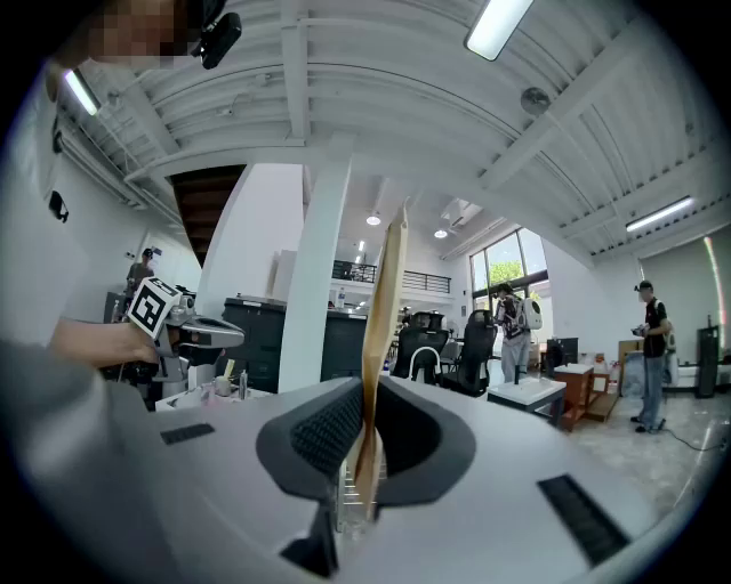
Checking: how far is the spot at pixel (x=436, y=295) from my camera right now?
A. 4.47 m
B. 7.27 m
B.
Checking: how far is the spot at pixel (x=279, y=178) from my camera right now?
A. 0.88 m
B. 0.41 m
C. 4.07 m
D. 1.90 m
D.
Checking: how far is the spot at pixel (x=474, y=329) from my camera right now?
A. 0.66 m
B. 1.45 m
B.
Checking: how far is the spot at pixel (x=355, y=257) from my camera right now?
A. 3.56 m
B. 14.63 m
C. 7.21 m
C.
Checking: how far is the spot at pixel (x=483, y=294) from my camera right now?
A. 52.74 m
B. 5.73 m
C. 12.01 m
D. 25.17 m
B.
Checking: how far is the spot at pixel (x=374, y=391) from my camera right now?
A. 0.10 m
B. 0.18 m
A.
